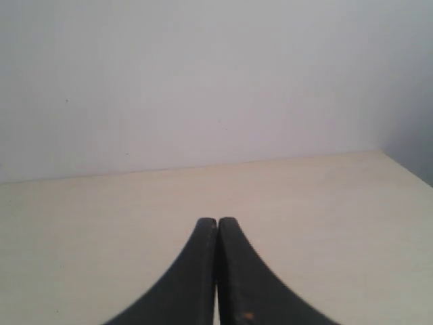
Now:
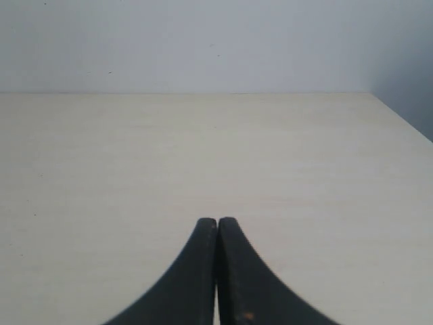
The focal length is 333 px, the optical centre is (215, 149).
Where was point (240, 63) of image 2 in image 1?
[250, 134]
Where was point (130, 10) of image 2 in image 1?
[145, 97]
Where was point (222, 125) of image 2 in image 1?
[237, 197]
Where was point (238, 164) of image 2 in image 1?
[256, 238]
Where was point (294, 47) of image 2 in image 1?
[300, 115]
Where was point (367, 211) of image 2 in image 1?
[394, 283]
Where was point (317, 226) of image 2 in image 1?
[344, 304]
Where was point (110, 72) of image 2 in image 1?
[128, 153]
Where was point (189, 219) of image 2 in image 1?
hidden
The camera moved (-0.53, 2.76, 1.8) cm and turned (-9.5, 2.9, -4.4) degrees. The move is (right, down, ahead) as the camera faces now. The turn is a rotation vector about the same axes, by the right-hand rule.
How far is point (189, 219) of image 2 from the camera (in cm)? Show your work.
Same point in image 1: hidden, so can't triangulate
Depth ~ 37.6 cm
